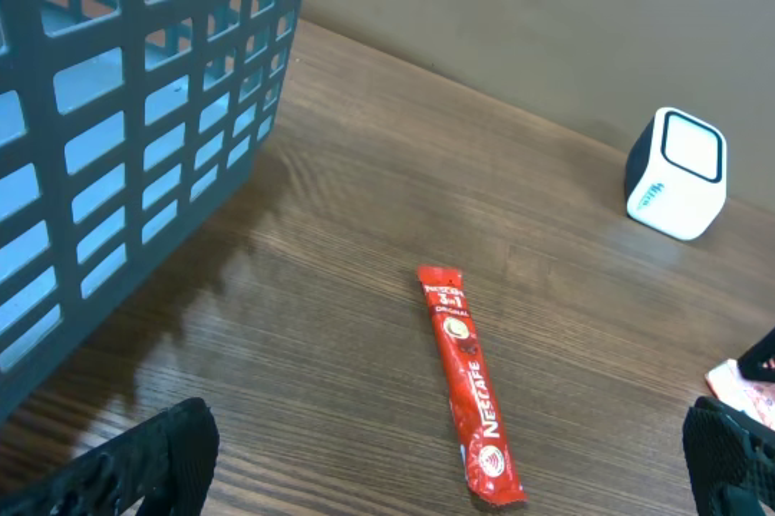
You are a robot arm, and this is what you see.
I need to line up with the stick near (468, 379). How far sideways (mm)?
right by 7
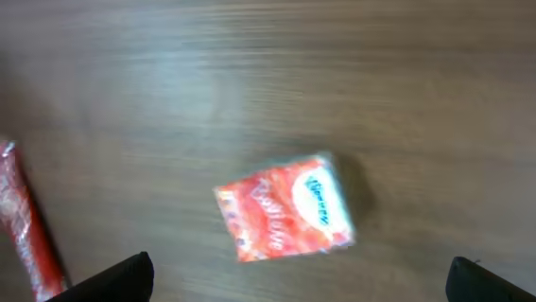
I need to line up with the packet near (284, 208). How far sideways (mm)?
left by 9
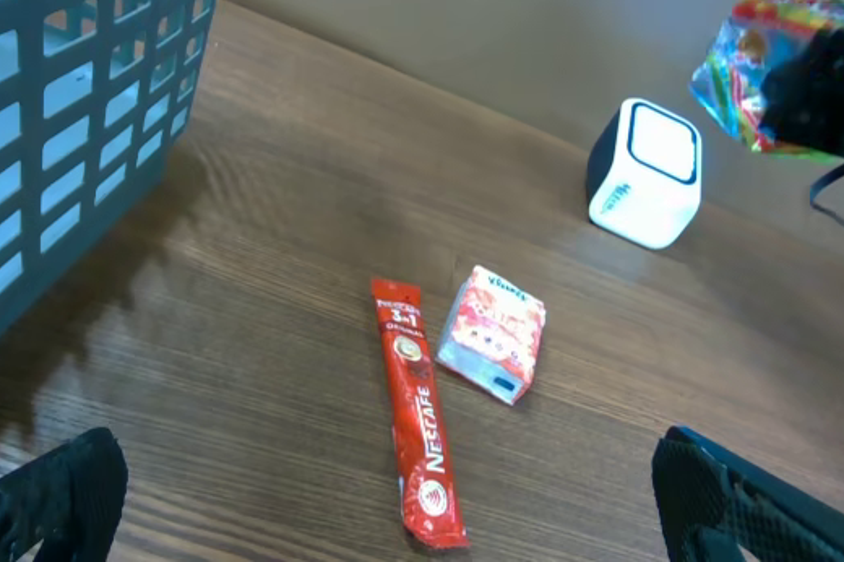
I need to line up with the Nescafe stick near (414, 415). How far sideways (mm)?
right by 9
